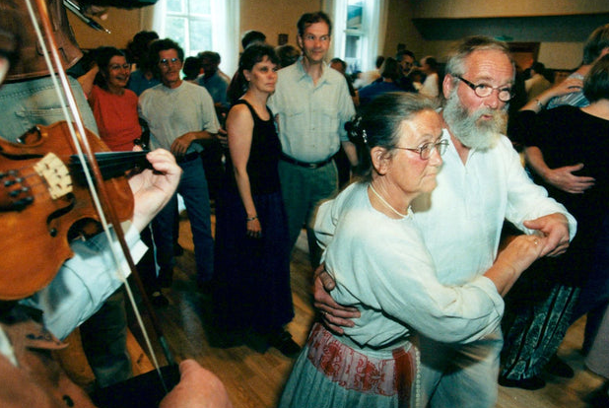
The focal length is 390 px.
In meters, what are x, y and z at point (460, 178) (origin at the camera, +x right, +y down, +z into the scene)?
(0.61, -0.10, 1.53)

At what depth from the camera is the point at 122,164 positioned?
988 mm

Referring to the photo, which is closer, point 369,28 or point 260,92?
point 260,92

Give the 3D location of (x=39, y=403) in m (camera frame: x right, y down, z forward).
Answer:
(-0.40, 0.30, 0.57)

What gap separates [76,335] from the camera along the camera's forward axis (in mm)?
2606

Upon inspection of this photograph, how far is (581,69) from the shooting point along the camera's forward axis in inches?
109

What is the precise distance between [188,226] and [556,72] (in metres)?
8.67

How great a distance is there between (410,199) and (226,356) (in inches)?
68.6

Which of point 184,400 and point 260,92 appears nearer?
point 184,400

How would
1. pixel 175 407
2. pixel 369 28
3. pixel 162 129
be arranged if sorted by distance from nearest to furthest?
1. pixel 175 407
2. pixel 162 129
3. pixel 369 28

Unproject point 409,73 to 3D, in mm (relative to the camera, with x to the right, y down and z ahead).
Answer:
(1789, -2222, 6724)

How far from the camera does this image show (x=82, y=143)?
3.58 feet

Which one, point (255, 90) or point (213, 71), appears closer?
point (255, 90)

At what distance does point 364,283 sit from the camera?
1.13m

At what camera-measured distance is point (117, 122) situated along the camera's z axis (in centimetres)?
302

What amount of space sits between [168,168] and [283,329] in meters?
1.78

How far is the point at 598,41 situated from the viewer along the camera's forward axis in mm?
2665

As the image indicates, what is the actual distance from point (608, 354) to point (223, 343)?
7.47 feet

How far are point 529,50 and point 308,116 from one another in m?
9.05

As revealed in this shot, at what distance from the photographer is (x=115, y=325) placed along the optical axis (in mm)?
1854

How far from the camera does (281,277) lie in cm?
252

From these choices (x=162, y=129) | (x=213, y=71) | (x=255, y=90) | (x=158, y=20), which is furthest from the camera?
(x=158, y=20)

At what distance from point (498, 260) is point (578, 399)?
159cm
